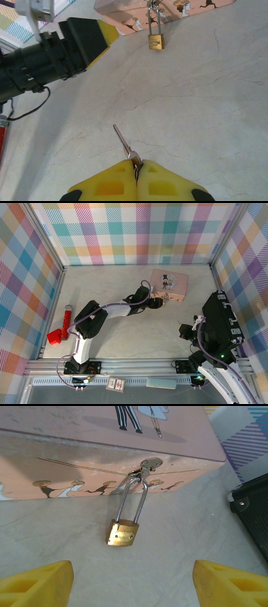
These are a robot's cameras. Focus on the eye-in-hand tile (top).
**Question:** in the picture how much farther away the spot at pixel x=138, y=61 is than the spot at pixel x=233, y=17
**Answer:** 9cm

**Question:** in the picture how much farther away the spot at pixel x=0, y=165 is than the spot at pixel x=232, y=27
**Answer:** 30cm

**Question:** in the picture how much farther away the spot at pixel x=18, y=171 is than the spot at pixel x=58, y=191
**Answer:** 12cm

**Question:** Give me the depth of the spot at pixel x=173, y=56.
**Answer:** 31cm

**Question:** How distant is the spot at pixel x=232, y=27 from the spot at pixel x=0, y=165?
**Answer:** 72cm

